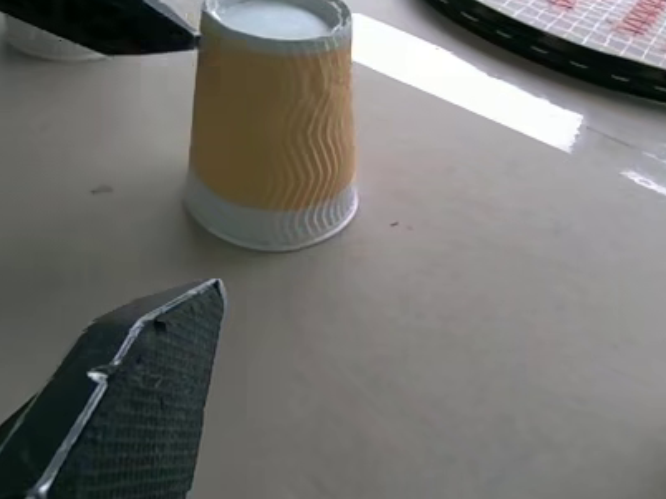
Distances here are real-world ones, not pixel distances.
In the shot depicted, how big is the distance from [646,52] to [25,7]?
0.367m

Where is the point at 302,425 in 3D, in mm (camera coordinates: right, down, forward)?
(-9, 53, 203)

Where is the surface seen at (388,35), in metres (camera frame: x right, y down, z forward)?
(0.035, -0.136, 0.408)

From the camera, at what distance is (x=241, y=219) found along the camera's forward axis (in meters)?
0.249

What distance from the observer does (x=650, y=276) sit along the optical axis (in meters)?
0.265

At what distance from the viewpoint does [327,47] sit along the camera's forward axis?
0.213 metres

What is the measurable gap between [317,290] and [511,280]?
7.7cm

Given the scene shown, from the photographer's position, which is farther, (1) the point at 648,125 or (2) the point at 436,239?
(1) the point at 648,125

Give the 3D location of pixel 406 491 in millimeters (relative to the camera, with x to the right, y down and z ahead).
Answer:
(22, 70, 189)

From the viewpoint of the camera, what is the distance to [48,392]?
70mm

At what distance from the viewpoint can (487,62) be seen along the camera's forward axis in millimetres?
396

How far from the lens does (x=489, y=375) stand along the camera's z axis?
222 mm

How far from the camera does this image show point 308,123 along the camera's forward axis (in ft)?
0.743

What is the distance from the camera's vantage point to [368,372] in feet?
0.719

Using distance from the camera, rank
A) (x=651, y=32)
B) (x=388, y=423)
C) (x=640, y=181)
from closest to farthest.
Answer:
(x=388, y=423), (x=640, y=181), (x=651, y=32)

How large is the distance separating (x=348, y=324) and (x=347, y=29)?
0.102m

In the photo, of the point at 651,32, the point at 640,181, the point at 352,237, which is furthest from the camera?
the point at 651,32

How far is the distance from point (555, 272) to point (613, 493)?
0.095 metres

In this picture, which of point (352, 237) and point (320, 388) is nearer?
point (320, 388)

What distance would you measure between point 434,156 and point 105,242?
154 millimetres

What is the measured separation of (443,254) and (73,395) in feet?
0.684

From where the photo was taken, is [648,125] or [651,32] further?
[651,32]

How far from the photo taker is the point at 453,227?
277 millimetres
